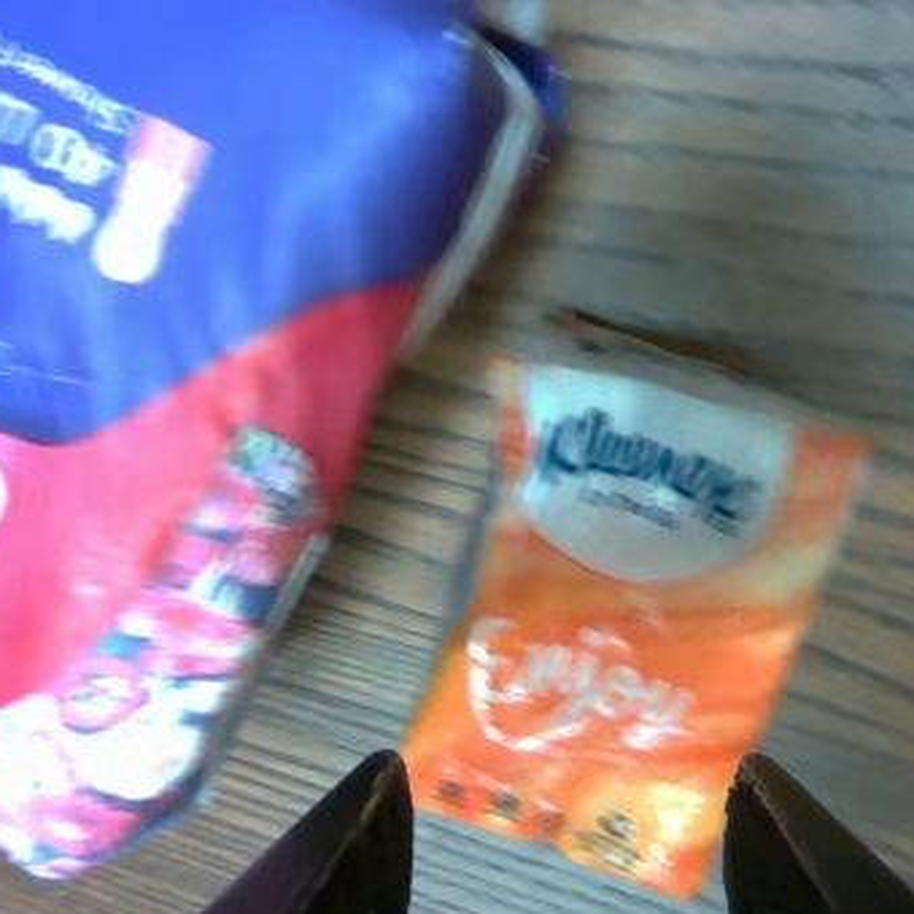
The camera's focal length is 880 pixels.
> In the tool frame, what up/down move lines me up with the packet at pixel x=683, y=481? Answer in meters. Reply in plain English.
For the arm to point straight at the packet at pixel x=683, y=481, its up/down shift in the end effector's frame is 0.025 m up.
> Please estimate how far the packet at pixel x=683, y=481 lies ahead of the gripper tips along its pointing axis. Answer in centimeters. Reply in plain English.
In the gripper's forward direction, the gap from the tips to the packet at pixel x=683, y=481 measures 2.9 cm.
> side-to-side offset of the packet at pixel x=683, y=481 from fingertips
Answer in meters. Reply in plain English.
Measured left/right from the fingertips, the packet at pixel x=683, y=481 sits 0.015 m to the right.
